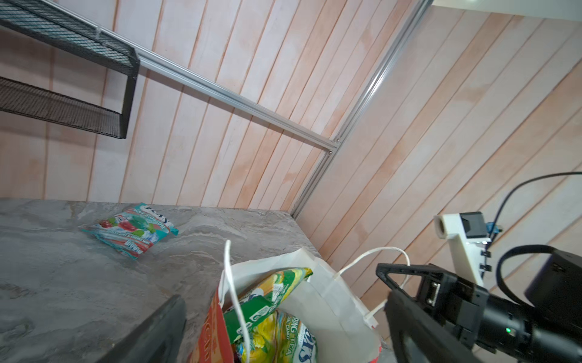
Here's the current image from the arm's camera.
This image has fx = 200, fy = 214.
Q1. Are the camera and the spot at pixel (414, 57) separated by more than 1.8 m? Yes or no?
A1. No

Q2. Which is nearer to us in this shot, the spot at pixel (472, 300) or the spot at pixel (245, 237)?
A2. The spot at pixel (472, 300)

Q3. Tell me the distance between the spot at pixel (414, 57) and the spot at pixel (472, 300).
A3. About 0.813 m

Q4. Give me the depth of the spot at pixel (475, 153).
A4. About 0.610 m

